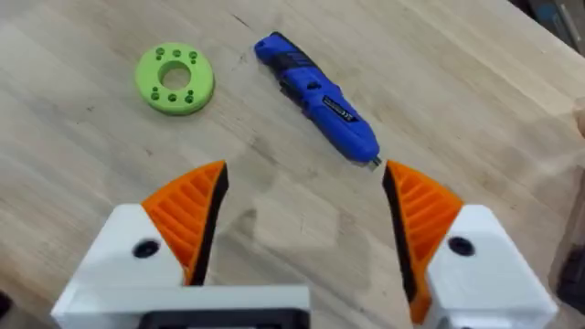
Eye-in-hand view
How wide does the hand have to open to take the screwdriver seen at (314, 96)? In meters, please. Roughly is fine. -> Close to 0.05 meters.
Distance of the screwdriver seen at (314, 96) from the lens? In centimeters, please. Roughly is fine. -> 40 centimeters from the camera.
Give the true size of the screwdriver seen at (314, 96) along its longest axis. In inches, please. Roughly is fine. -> Looks like 9 inches.
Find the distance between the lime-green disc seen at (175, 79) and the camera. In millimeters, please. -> Depth: 415 millimeters.
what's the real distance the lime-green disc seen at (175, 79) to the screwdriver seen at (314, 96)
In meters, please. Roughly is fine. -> ~0.17 meters
